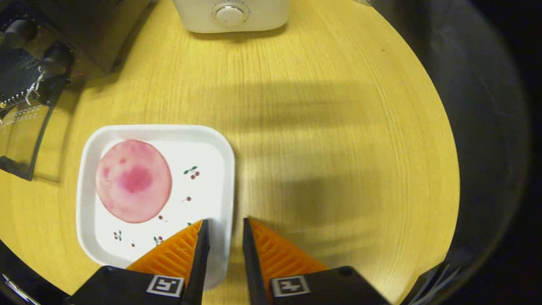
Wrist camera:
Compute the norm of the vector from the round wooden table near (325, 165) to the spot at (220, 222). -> Estimated: 99mm.
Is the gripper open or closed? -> Nearly closed, with a small gap
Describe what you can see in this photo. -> A light wooden table with a curved edge holds a white plate with small cherry designs, and a round pink item rests on it. Part of a white appliance with a dial is at the top, and a dark appliance with knobs and a clear door is at the left. Two orange and black gripper fingers come in from the bottom.
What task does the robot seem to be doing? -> It seems to be handling the plate or the round pink item on it, though the exact task isn't clear.
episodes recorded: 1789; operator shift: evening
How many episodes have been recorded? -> 1789 episodes have been recorded.
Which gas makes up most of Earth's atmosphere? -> Nitrogen
